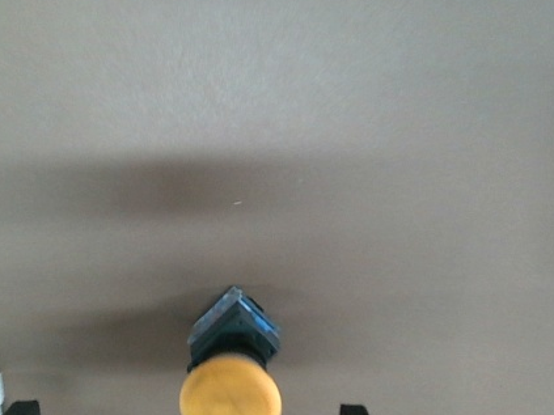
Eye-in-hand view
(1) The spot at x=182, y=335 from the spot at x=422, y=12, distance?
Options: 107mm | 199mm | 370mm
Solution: 199mm
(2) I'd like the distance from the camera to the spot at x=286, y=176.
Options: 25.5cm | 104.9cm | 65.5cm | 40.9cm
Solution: 25.5cm
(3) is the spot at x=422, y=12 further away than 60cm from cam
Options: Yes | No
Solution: No
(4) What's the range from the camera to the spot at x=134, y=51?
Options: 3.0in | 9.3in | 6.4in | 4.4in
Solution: 9.3in
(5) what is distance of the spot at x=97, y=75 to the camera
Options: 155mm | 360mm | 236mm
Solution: 236mm
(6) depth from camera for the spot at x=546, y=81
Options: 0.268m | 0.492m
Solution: 0.268m
